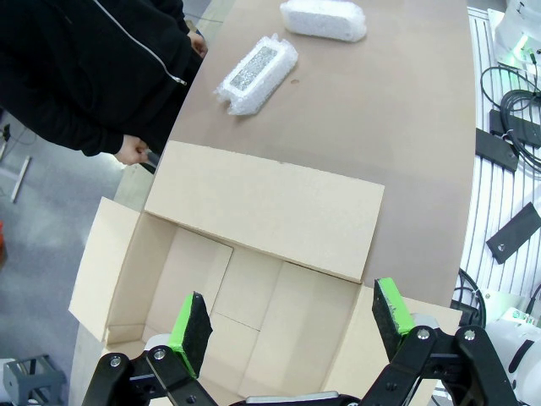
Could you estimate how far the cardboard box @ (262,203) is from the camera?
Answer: I'd say 406 millimeters.
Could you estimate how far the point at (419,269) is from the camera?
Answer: I'd say 429 millimeters.
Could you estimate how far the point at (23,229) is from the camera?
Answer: I'd say 2104 millimeters.
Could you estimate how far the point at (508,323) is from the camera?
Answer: I'd say 415 millimeters.
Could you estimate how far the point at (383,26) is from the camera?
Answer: I'd say 550 millimeters.
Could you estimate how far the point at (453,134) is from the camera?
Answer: I'd say 458 millimeters.
